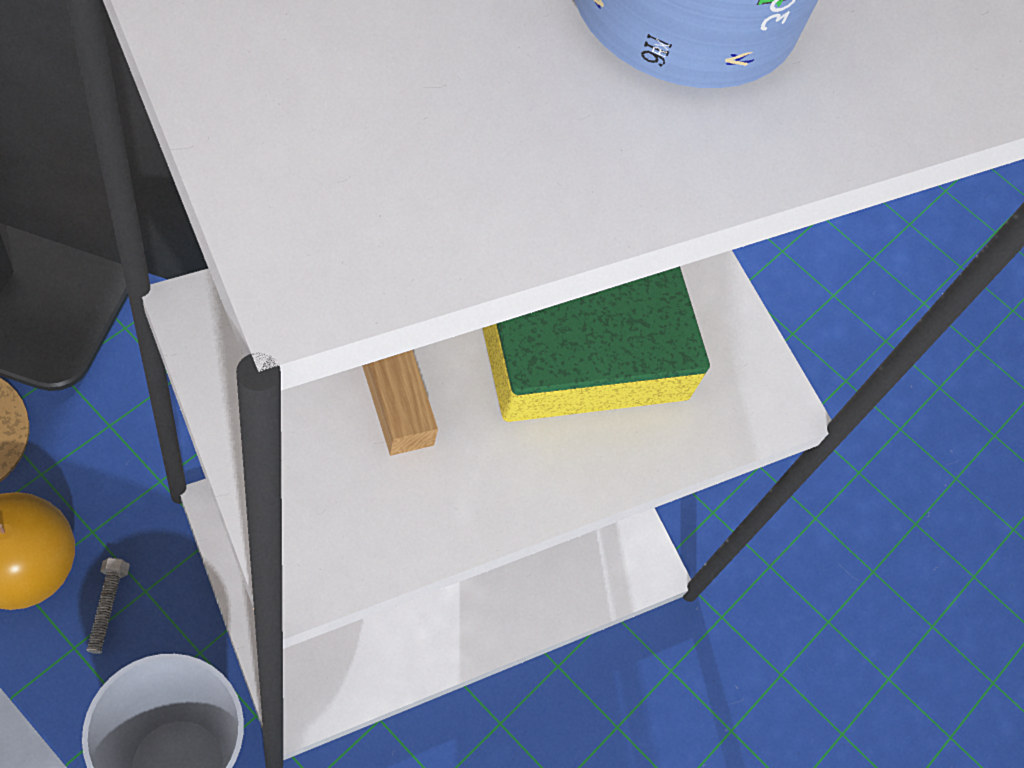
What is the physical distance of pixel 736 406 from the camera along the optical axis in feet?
2.188

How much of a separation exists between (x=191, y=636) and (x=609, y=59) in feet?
1.881

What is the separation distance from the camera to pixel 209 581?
34.04 inches

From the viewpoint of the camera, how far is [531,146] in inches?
15.22

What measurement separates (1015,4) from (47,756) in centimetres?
155.4

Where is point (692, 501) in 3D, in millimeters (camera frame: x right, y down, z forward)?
(137, 89, 951)

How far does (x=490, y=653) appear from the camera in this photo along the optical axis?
33.74 inches

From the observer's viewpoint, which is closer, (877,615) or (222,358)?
(222,358)

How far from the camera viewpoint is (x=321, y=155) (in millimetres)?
373

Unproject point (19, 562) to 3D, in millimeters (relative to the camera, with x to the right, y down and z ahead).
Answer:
(-308, 112, 785)

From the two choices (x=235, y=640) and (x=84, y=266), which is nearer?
(x=235, y=640)

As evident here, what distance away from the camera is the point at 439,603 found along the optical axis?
868mm

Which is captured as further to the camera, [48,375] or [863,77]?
[48,375]

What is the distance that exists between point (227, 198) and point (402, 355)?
27.0 cm

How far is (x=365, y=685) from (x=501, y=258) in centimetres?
53.3

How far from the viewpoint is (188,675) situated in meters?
0.751

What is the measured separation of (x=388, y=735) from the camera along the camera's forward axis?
836 mm
